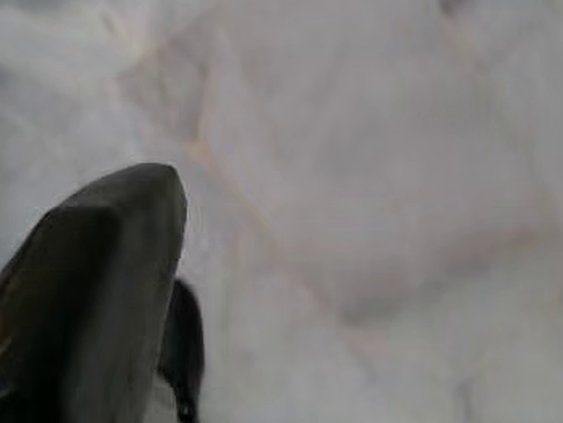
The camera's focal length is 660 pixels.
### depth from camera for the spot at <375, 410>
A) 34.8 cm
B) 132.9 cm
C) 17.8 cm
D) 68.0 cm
D)

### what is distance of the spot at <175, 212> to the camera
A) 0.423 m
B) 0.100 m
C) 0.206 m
B)

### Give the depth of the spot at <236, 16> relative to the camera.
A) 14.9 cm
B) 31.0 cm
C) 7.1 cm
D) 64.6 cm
D)

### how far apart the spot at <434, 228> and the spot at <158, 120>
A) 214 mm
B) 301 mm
B)

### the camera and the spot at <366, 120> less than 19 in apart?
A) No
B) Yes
A)

